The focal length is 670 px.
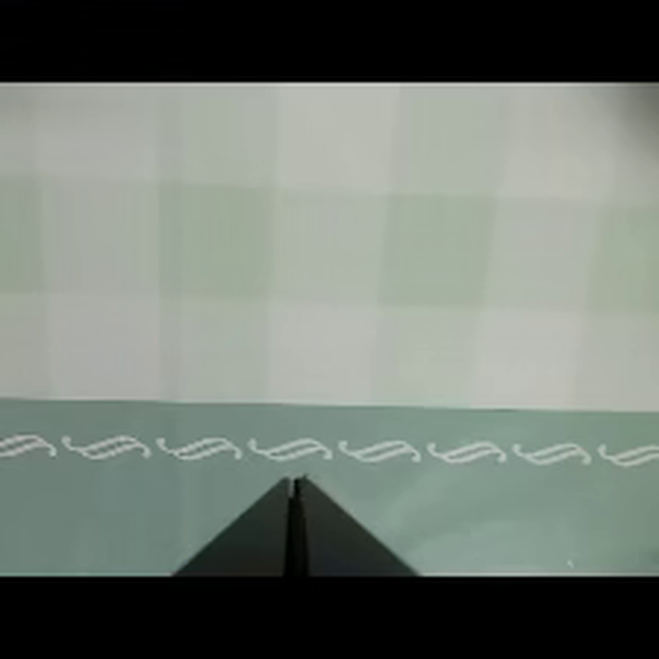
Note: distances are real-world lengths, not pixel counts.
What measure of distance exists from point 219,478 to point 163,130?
0.450 feet

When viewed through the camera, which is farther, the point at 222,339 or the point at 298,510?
the point at 222,339

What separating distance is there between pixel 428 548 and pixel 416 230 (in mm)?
140

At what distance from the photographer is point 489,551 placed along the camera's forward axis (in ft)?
0.99

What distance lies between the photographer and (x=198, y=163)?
239 mm

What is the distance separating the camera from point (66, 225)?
24.2 centimetres

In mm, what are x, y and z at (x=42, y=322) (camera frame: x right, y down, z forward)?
(-91, -16, 253)

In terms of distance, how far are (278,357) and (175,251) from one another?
5.7 cm

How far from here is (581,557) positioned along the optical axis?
306mm

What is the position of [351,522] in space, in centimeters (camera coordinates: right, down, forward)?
(1.6, 3.7, 16.0)

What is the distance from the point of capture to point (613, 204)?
25.7 centimetres

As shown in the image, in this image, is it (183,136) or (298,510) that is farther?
(183,136)

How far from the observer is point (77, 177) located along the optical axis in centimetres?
23.7

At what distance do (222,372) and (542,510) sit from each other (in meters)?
0.15

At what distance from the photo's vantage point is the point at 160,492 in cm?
28.0

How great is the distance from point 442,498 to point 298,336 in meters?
0.10

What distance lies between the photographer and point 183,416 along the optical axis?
0.27 metres

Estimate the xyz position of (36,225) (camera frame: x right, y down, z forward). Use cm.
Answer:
(-8.9, -5.0, 24.1)

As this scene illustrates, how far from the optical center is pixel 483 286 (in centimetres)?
26.3

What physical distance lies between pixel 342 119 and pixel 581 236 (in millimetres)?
103
